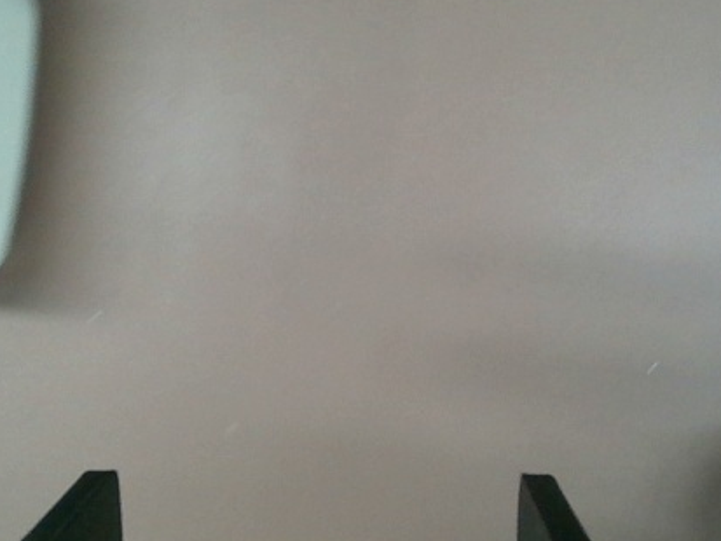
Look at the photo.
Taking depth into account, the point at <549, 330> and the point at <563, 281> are 4.0 cm apart.
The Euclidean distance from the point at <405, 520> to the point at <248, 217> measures 27.5 cm.
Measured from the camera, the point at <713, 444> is 54.6 cm away.
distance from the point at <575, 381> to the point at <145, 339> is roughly 34.2 cm
